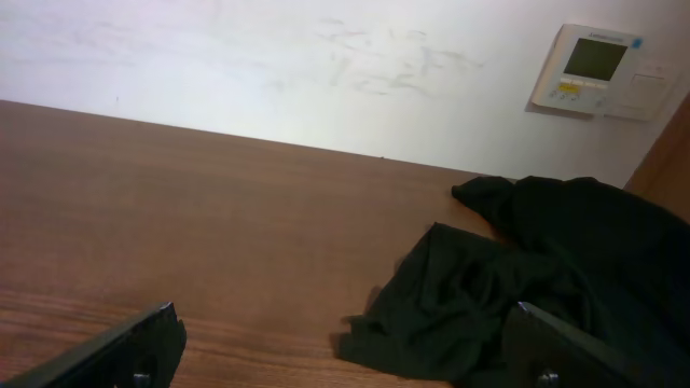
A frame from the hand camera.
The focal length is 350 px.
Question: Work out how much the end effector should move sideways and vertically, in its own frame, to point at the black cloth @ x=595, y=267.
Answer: Aligning the claw with the black cloth @ x=595, y=267 in the end effector's frame takes 28.0 centimetres right and 16.5 centimetres down.

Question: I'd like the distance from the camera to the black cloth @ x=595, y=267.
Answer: 38.5 centimetres.

